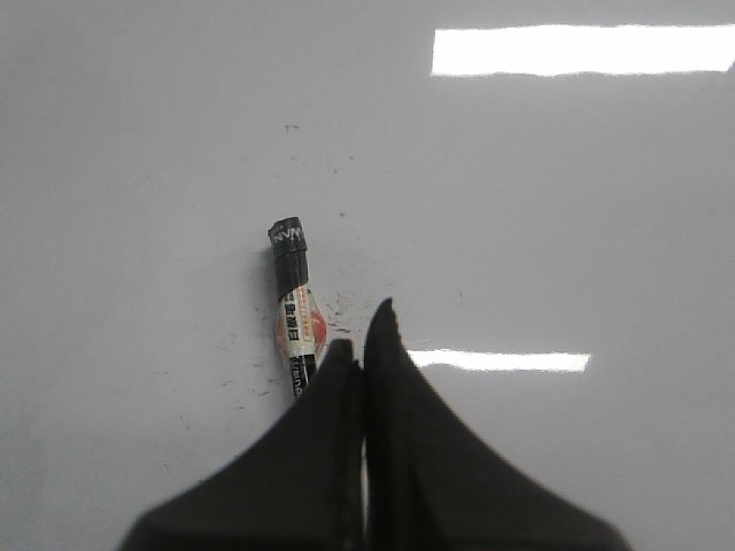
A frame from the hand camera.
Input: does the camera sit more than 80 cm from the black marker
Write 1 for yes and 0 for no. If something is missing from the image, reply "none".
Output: 0
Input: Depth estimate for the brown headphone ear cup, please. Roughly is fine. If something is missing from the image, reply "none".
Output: none
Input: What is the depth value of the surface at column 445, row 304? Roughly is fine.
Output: 35 cm
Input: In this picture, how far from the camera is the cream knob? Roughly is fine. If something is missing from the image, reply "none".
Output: none
